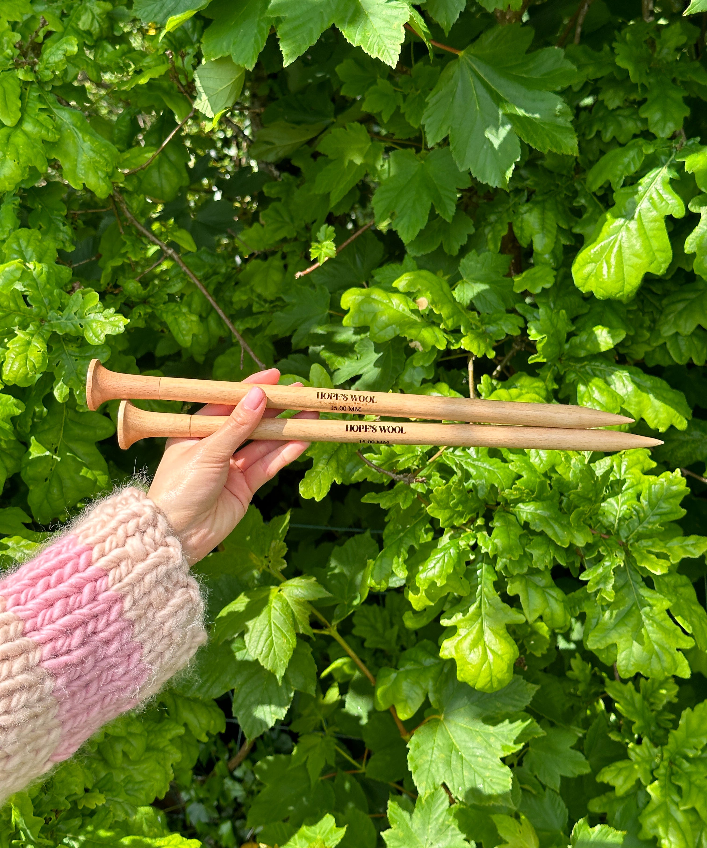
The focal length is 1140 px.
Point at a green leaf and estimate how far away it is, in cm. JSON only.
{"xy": [500, 103], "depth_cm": 82.8}
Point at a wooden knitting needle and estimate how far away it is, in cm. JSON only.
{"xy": [376, 434], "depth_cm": 76.7}
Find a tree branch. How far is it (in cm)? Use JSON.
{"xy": [189, 274], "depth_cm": 90.2}
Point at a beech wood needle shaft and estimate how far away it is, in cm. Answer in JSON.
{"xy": [344, 402], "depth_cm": 76.9}
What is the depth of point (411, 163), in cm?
88.4
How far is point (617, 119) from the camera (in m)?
0.835
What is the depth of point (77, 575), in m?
0.733
